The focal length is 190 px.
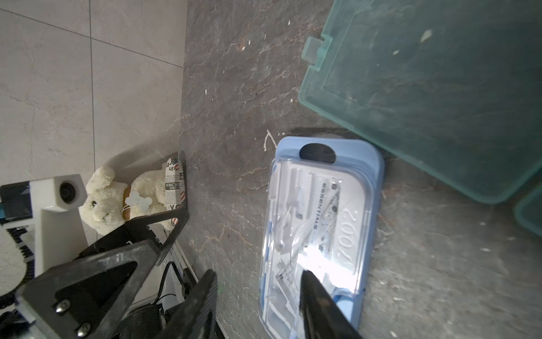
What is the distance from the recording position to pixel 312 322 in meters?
0.074

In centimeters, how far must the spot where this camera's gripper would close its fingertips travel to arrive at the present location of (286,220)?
9.5

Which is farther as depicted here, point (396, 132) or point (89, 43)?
point (89, 43)

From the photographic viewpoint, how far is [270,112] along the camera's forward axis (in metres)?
0.230

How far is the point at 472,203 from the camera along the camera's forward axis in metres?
0.107

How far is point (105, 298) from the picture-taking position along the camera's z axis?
0.150 meters

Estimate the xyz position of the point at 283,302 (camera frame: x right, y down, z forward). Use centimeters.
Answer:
(2.4, 13.1, 20.0)

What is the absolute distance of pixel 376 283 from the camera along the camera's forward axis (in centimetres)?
14.6

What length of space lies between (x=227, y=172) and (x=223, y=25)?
0.224 metres

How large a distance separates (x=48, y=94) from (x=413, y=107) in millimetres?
617

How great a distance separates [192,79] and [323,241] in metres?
0.407

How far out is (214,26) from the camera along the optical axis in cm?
33.6

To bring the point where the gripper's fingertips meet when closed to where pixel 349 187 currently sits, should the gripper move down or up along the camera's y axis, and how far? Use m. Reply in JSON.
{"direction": "up", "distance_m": 0.038}

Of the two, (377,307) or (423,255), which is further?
(377,307)

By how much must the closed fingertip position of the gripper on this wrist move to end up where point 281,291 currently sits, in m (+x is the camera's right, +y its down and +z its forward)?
(0.021, 0.070, 0.106)

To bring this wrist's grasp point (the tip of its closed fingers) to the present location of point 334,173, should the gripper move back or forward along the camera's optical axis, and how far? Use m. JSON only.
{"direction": "forward", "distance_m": 0.051}

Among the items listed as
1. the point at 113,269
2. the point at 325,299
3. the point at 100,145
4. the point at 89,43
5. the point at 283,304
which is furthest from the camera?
the point at 100,145

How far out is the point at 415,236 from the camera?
0.416 ft

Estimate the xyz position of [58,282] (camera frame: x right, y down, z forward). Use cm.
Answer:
(-13.9, 7.2, 13.0)

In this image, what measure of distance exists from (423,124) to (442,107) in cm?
1.2

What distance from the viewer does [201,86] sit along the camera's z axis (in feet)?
1.256

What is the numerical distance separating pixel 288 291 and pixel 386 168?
0.474ft

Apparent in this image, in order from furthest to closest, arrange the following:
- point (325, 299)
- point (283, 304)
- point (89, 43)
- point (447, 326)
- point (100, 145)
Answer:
point (100, 145), point (89, 43), point (283, 304), point (447, 326), point (325, 299)

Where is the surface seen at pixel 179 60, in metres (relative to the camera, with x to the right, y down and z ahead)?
(-0.223, -0.279, 0.520)

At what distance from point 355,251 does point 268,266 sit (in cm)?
10.8

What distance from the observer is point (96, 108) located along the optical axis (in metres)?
0.446

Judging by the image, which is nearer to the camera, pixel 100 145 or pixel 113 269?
pixel 113 269
